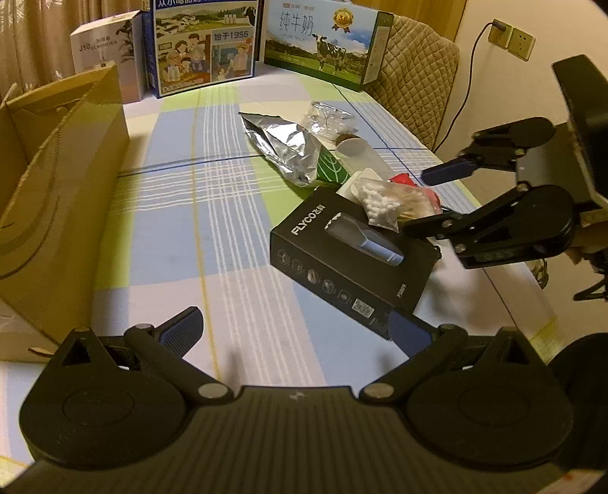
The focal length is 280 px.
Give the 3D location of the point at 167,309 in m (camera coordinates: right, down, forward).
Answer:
(-0.109, 0.058, 0.217)

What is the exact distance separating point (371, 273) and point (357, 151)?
22.9 cm

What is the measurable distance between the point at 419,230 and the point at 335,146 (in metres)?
0.234

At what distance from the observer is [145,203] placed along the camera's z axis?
0.290 metres

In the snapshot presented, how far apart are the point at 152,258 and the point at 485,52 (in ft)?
3.468

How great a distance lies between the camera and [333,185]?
0.307 m

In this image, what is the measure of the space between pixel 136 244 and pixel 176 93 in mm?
385

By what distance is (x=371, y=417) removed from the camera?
0.165 feet

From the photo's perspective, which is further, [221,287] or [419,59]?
[419,59]

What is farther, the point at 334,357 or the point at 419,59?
the point at 419,59

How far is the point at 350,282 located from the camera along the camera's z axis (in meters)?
0.205

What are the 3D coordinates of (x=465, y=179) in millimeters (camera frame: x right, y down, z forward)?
(619, -225, 887)

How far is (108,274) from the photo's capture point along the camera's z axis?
0.743ft

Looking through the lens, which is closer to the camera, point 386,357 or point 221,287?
point 386,357

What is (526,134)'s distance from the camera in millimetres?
165

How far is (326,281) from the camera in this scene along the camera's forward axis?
222 mm

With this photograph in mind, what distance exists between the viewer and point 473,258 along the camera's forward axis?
6.23 inches
